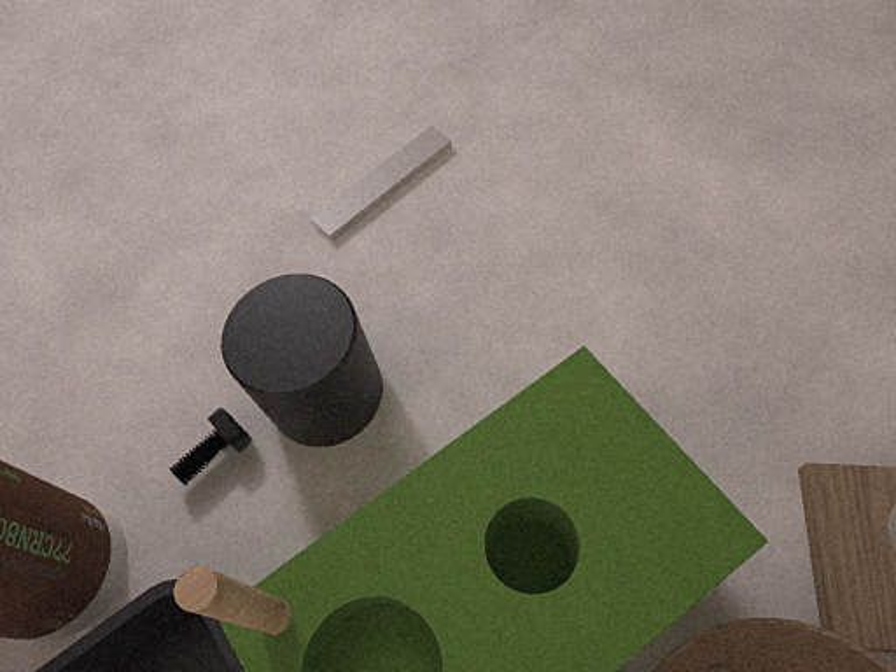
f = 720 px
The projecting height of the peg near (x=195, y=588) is 6.7 centimetres.
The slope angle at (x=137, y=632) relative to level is 90 deg.
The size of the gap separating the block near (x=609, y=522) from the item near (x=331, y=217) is 15.7 centimetres.
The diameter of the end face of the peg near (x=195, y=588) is 1.1 centimetres.
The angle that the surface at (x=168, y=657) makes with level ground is 0 deg.
